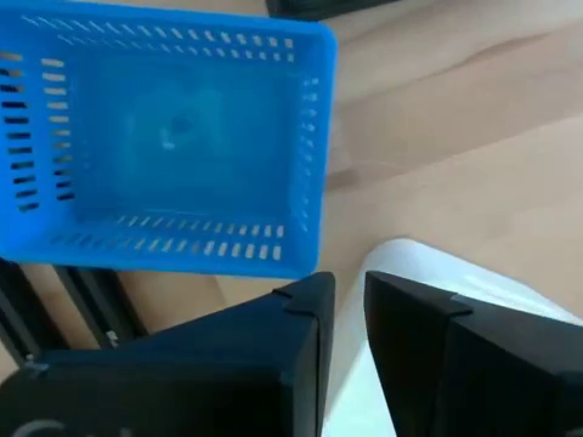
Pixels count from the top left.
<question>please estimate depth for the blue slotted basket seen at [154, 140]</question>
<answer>around 228 mm</answer>
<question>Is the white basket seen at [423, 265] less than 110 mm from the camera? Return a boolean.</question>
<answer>false</answer>
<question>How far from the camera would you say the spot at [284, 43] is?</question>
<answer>around 174 mm</answer>
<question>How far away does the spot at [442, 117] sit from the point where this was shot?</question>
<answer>around 221 mm</answer>
